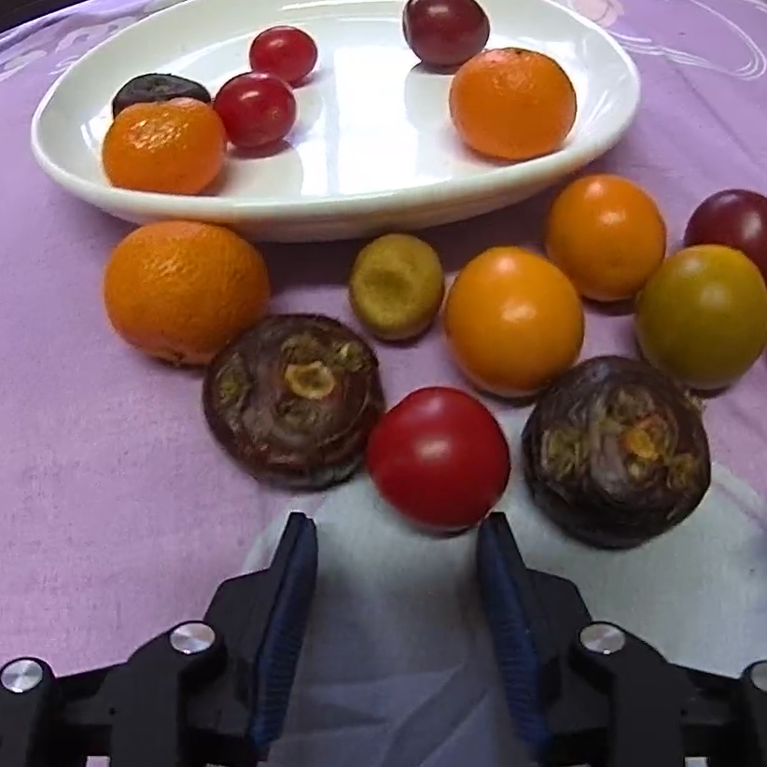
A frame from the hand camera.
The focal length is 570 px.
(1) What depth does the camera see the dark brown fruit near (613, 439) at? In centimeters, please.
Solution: Depth: 11.4 cm.
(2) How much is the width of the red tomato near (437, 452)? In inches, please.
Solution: It measures about 1.2 in.
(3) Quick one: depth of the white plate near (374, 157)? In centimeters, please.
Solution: Close to 19.7 cm.
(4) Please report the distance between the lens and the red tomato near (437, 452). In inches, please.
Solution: Its depth is about 4.4 in.
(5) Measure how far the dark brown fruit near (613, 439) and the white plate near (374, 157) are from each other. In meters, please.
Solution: Roughly 0.137 m in a straight line.
